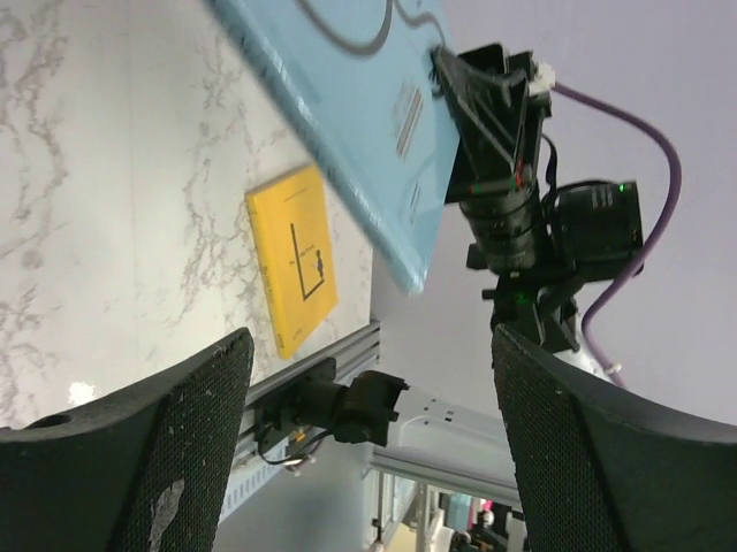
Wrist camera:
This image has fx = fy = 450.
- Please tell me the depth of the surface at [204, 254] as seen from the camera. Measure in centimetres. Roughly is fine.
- 44cm.
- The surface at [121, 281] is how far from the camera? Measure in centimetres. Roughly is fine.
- 36cm.
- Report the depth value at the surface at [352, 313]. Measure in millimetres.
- 783mm.
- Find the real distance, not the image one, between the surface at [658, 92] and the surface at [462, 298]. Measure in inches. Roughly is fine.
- 18in.
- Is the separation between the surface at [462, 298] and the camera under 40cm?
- No.
